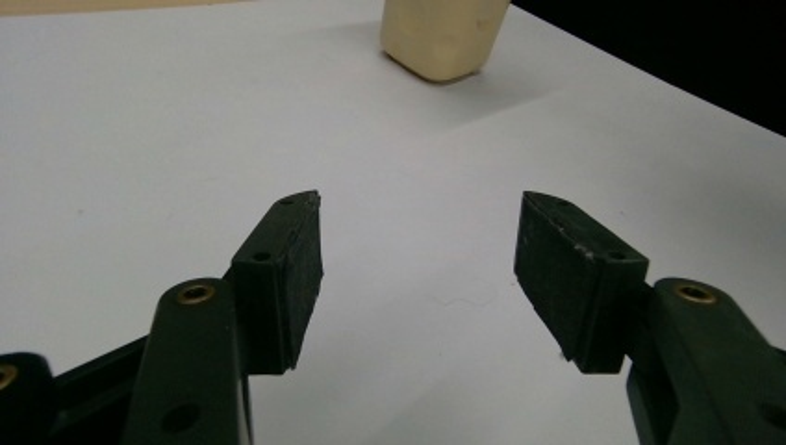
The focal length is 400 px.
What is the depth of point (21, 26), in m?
0.290
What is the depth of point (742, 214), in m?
0.295
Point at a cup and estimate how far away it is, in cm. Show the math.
Position in the image: (443, 38)
Endpoints: (380, 41), (494, 41)
Span in the image = 494 - 380 = 114 px
True span: about 9.7 cm
Depth = focal length * true span / span in the image = 400 * 9.7 / 114 = 34.0 cm
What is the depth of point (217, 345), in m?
0.061
